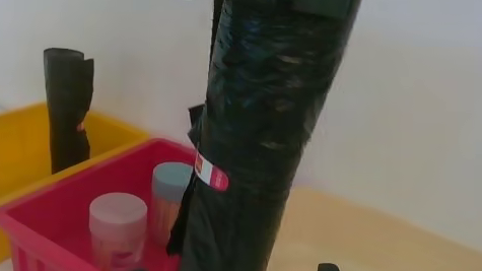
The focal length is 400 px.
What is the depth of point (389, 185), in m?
0.421
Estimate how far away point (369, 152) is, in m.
0.419
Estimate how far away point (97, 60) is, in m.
0.546
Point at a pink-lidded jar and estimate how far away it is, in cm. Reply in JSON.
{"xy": [118, 213], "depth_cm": 34.3}
